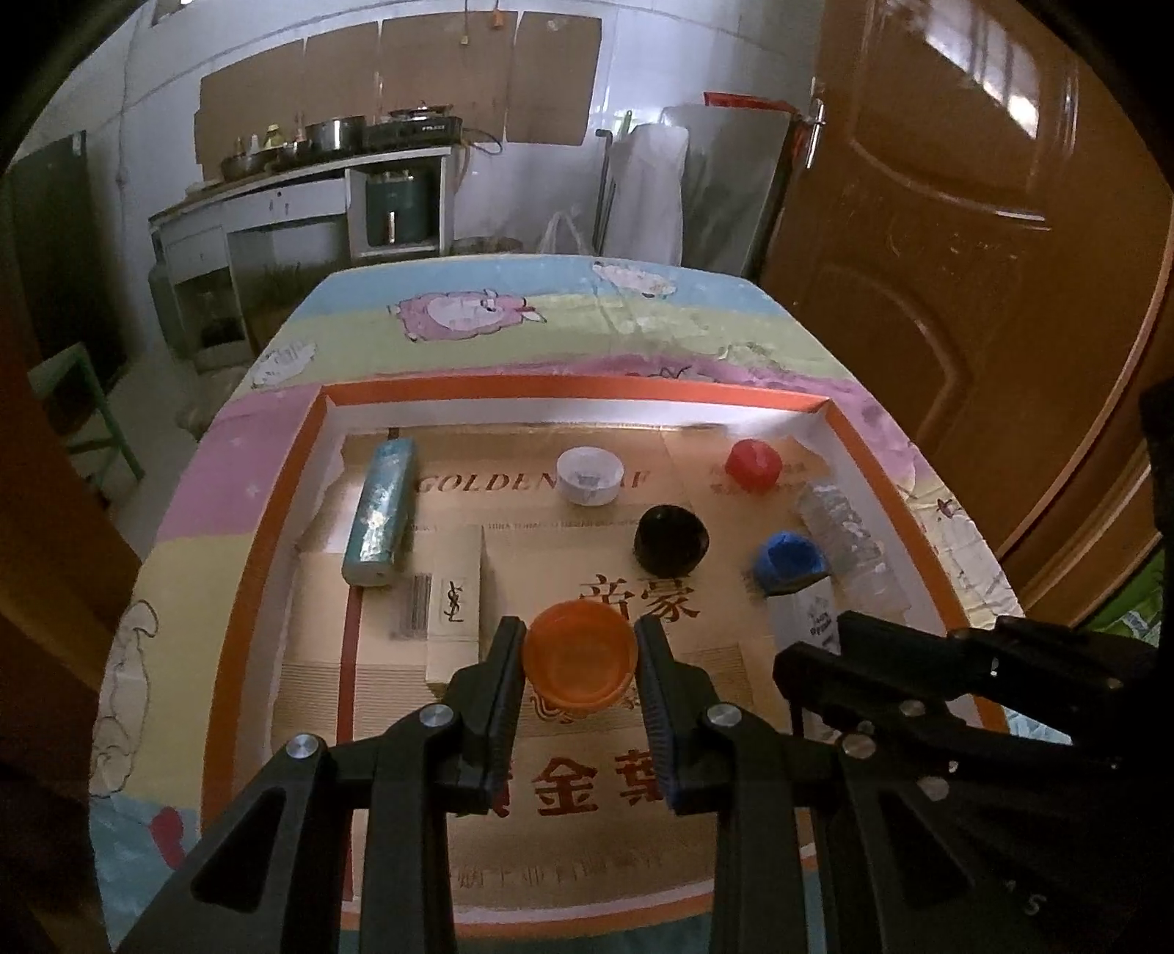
**Question:** If this were one lens of a stereo pair, which would show the smaller disparity between left and right images: the orange cap at (580, 647) or the white cap at (588, 472)?
**Answer:** the white cap

**Question:** With only the camera's flash as light, would the orange cap at (580, 647) receive less flash light than the white cap at (588, 472)?
**Answer:** no

